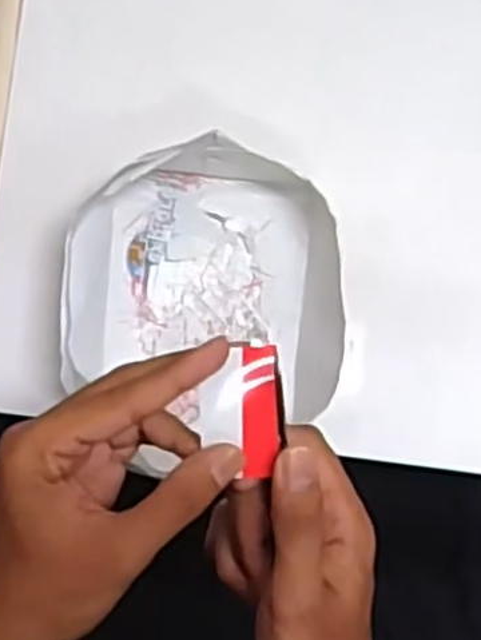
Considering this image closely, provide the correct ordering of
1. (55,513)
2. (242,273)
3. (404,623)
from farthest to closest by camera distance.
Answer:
(404,623)
(242,273)
(55,513)

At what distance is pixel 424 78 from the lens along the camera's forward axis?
1.881ft

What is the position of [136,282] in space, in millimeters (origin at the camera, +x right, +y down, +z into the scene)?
(-63, -22, 544)

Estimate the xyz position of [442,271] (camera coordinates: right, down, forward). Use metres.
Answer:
(0.127, -0.030, 0.568)

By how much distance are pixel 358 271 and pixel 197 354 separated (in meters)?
0.221

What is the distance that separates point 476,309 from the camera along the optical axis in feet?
1.861

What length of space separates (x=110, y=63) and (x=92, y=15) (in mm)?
32

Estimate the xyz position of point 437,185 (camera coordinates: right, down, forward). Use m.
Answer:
(0.124, -0.085, 0.570)

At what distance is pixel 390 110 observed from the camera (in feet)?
1.880

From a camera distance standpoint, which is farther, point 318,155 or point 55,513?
point 318,155

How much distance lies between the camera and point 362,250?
1.849 ft

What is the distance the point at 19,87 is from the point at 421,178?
260 millimetres

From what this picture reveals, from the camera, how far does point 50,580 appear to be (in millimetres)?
350

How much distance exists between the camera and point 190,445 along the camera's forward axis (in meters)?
0.387

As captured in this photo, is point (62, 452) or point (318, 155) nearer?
point (62, 452)

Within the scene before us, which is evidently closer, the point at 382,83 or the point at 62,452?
the point at 62,452

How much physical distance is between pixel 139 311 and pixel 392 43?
0.773ft

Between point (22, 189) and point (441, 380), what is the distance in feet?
0.946

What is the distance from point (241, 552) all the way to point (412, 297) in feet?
0.755

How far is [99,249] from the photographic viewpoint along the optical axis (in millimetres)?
530

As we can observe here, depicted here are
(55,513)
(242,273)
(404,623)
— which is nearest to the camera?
(55,513)

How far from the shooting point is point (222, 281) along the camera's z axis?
55.1 centimetres

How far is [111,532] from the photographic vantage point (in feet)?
1.164
